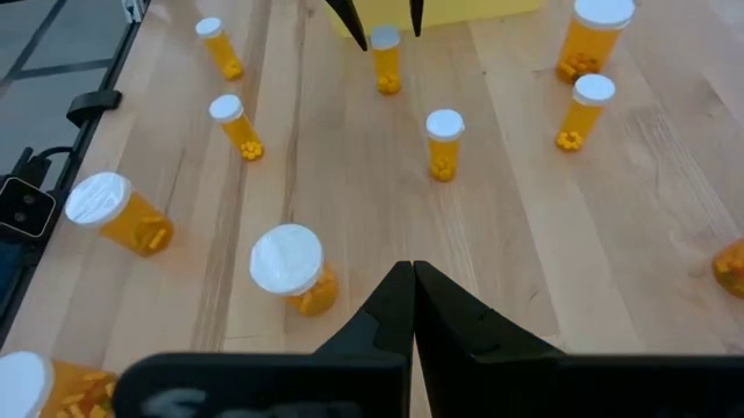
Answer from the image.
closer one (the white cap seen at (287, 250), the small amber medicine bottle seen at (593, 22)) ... The white cap.
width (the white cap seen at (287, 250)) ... 1.8 inches.
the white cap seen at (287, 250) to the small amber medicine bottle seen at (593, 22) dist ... 11.6 inches.
